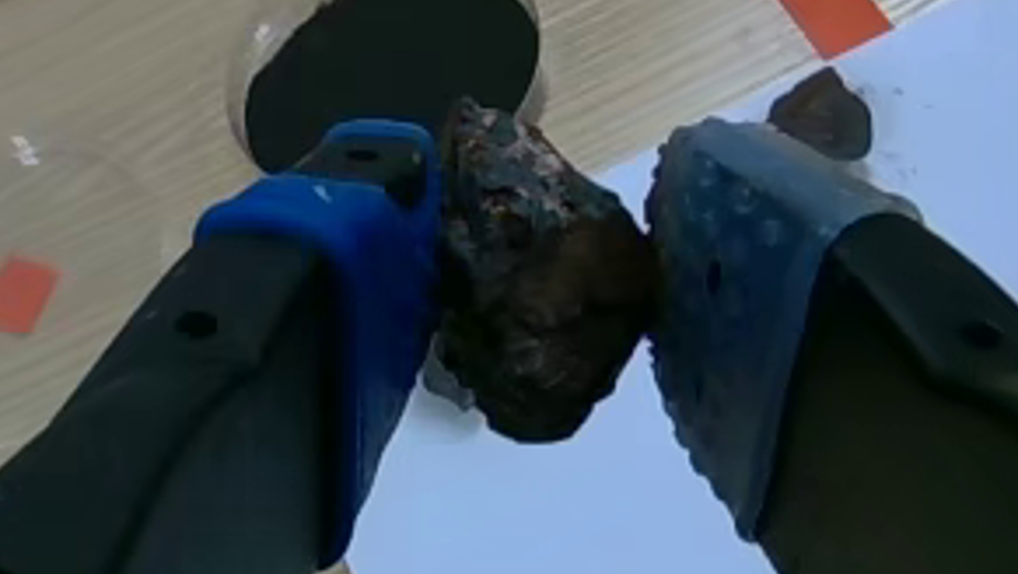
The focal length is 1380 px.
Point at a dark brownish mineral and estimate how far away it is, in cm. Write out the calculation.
Position in the image: (536, 295)
Endpoints: (442, 268), (659, 279)
Size in the image = √((659 − 442)² + (279 − 268)²) = 217 px
True size ≈ 2.2 cm
Distance from the camera = focal length × true size ÷ size in the image = 1380 × 2.2 ÷ 217 = 14.0 cm
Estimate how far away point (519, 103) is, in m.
0.357
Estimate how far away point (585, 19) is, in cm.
37.0
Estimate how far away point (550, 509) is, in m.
0.305
